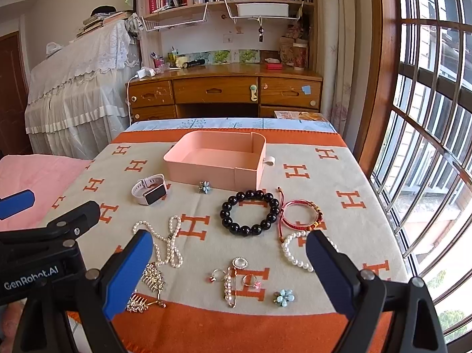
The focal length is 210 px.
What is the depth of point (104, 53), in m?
1.052
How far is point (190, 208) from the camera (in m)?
0.323
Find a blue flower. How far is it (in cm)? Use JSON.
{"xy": [285, 296], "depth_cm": 18.7}
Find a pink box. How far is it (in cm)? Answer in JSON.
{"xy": [229, 160], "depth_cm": 42.3}
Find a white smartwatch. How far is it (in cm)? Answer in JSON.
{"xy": [155, 189], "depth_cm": 33.0}
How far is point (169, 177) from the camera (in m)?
0.379
